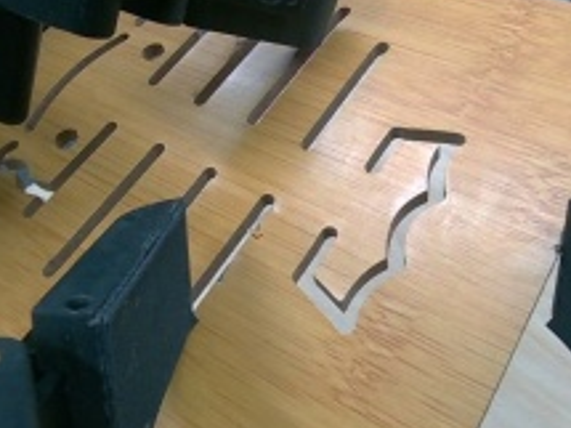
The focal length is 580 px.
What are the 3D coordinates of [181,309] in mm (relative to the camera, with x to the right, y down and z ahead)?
(-16, 14, 89)

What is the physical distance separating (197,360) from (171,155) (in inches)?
1.69

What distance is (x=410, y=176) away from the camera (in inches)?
3.89

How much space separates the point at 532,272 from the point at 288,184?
44 millimetres

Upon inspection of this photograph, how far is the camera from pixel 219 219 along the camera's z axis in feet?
0.338

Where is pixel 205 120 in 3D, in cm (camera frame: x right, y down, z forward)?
(-1.6, -1.9, 12.0)

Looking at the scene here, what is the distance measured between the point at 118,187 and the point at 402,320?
6.0cm

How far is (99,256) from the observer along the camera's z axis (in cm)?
7.6

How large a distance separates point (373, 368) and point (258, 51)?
3.02 inches

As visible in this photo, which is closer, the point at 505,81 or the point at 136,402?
the point at 136,402

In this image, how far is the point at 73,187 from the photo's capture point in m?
0.117

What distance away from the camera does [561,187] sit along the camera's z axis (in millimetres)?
92

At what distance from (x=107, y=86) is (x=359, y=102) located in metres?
0.060

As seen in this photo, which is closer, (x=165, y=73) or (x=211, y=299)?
(x=211, y=299)

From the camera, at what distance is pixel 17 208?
117mm

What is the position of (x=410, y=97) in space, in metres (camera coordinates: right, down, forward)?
(0.024, -0.023, 0.110)

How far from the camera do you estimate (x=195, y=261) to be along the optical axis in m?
0.100

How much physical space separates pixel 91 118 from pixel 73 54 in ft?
0.090

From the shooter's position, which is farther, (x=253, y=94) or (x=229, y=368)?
(x=253, y=94)

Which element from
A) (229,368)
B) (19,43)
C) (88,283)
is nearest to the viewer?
(88,283)

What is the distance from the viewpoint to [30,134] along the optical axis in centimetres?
13.1

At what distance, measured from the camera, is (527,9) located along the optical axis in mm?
117

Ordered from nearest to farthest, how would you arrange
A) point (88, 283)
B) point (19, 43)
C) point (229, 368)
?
1. point (88, 283)
2. point (229, 368)
3. point (19, 43)
